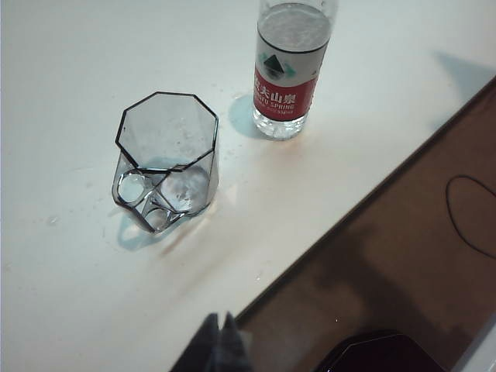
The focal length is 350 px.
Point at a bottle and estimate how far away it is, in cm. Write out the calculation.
Pixel: (288, 71)
Edges: (255, 65), (319, 70)
Size in the image = sqrt((319 - 255)**2 + (70 - 65)**2) = 64 px
Actual size ~ 6.2 cm
Distance from the camera = focal length * actual size / size in the image = 350 * 6.2 / 64 = 33.9 cm
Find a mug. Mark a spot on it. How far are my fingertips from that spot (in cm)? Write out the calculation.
Where the fingertips would meet: pixel (220, 327), depth ~ 9.5 cm
Mug: pixel (167, 162), depth ~ 38.0 cm
Forward = object depth - fingertip depth = 38.0 - 9.5 = 28.5 cm
Right of the fingertips ~ -8.5 cm
Down from the fingertips ~ -6.4 cm
Total distance = sqrt(forward**2 + right**2 + down**2) = sqrt(28.5**2 + (-8.5)**2 + (-6.4)**2) = 30.4 cm
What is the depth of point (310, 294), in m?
0.996
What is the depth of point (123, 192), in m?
0.267
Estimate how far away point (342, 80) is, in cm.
45.6
